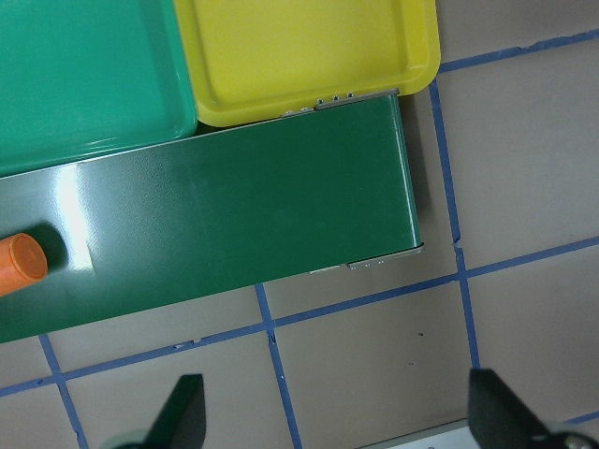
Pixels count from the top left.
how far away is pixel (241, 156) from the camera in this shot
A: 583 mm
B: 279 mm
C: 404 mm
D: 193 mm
C

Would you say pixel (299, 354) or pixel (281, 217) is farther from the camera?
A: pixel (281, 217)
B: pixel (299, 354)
B

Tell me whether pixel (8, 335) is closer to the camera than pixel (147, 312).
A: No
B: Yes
B

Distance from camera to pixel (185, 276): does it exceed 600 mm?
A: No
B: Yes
A

